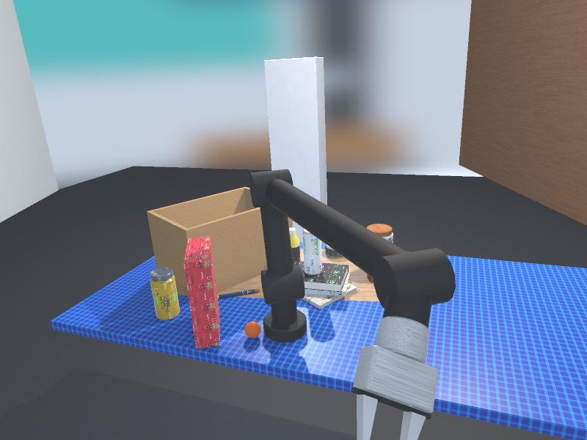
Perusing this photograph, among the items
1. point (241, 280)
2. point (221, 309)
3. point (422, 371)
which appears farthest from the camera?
point (241, 280)

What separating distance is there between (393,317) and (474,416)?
0.390 m

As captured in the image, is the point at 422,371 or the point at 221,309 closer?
the point at 422,371

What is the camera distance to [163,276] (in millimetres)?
1099

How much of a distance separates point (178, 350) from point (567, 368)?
33.88 inches

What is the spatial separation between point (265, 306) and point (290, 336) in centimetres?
18.7

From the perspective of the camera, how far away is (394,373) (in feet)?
1.780

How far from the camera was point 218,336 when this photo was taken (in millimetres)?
1012

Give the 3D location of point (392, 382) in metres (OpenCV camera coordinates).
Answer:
(0.125, 0.205, 0.537)

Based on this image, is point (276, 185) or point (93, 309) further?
point (93, 309)

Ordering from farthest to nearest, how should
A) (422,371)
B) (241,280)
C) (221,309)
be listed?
(241,280) > (221,309) > (422,371)

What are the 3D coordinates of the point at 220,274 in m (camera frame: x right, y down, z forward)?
(-0.217, 0.162, 1.263)

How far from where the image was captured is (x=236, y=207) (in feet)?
5.092

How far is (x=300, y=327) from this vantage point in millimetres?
1021

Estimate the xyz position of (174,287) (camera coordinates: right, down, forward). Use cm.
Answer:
(-31.7, 17.8, 112.9)

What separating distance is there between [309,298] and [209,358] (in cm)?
32.4

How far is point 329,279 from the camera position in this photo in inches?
47.77

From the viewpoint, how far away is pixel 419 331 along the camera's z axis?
564mm

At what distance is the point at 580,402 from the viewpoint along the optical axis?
79.6 cm

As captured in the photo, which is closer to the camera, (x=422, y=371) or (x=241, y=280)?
(x=422, y=371)

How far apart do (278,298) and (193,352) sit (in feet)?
0.804

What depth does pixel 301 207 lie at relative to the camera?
2.761 feet

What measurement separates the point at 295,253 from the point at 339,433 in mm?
812
